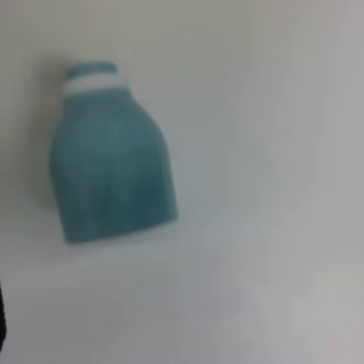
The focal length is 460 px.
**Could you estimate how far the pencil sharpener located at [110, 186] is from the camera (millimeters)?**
212mm

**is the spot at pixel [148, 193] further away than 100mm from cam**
yes

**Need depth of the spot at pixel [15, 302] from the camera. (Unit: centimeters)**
29cm

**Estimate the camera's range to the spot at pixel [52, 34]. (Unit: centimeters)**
30cm

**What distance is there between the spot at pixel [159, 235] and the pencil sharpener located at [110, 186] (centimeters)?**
10cm

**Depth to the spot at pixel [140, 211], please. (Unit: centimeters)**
22cm

